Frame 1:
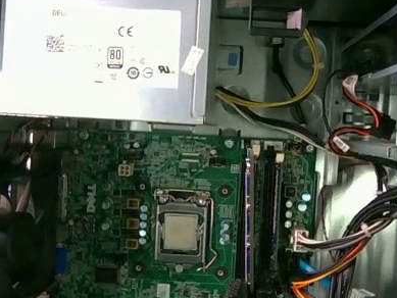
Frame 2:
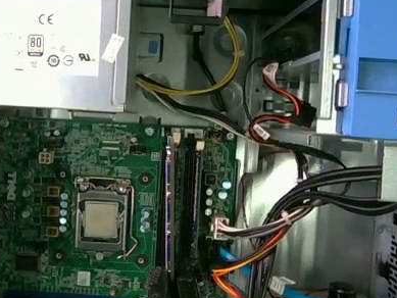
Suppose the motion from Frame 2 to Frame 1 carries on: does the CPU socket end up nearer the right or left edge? right
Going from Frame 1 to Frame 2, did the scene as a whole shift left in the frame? yes
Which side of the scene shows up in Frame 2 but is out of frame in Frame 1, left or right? right
